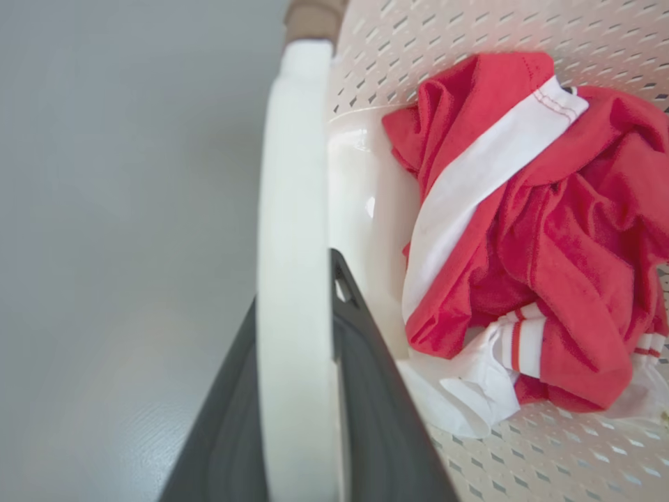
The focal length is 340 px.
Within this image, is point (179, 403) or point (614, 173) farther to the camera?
point (179, 403)

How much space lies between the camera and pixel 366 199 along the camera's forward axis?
0.19 metres

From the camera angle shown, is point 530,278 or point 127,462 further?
point 127,462

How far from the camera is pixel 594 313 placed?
153 millimetres

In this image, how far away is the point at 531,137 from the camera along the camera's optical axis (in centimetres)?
15.8

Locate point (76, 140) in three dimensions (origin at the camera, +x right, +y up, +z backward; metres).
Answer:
(-0.137, 0.059, -0.163)

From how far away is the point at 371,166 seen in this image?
0.626ft

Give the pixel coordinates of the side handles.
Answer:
[294,210]

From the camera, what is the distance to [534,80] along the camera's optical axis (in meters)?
0.16

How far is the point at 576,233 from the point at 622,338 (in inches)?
2.30

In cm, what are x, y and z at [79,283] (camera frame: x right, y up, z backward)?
(-13.9, -1.8, -17.1)

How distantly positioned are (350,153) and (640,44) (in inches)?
5.41

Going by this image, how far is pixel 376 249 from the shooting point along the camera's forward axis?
0.631ft

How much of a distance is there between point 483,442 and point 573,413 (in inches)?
2.09

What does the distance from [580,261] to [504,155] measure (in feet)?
0.19

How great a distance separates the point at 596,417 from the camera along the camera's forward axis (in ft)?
0.65

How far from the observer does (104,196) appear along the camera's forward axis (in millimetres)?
171
